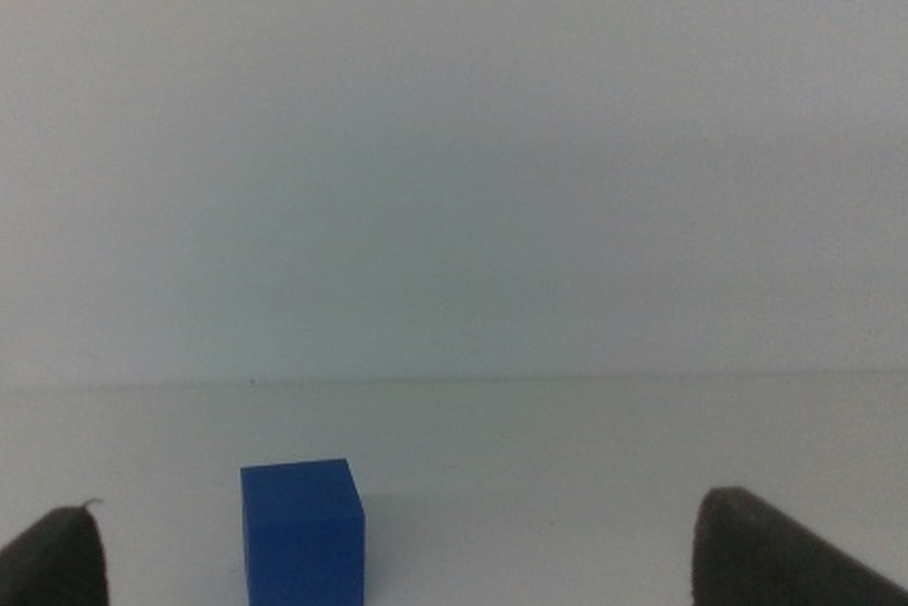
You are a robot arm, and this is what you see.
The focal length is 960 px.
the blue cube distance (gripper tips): 30.6 centimetres
